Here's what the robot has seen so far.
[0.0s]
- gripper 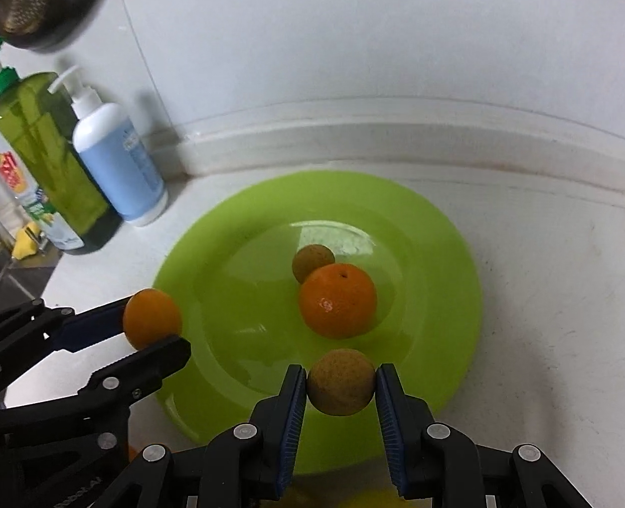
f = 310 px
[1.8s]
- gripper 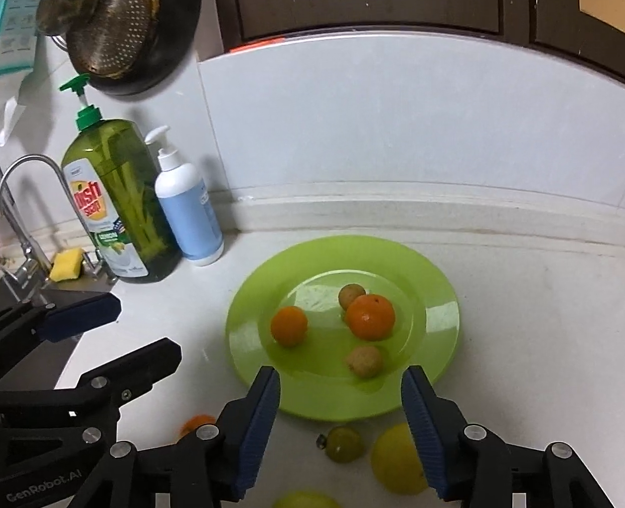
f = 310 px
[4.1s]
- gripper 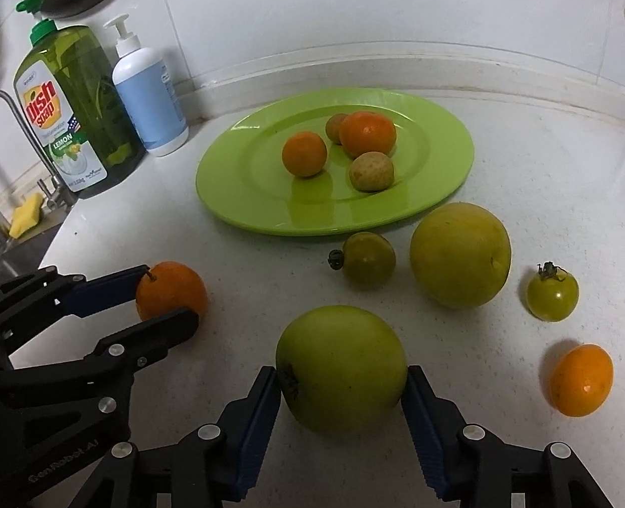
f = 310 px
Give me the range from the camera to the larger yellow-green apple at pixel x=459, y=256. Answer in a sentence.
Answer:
That's 4.6 inches.
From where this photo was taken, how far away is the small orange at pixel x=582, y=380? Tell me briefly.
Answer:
About 3.2 inches.
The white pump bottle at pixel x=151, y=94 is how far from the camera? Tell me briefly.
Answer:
Approximately 10.6 inches.
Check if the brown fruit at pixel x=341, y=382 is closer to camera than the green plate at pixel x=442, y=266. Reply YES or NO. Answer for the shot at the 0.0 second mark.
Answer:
YES
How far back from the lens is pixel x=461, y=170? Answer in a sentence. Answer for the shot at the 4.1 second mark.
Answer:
I'd estimate 7.2 inches.
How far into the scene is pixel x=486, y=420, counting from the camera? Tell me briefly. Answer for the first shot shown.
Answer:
About 5.1 inches from the camera.
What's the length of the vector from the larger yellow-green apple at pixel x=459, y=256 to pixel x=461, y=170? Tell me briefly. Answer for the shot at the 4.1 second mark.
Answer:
roughly 3.7 inches
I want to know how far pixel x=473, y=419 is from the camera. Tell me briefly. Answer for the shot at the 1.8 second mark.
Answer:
7.6 inches from the camera.
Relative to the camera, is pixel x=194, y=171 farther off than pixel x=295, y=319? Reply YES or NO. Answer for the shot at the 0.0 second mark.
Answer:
YES
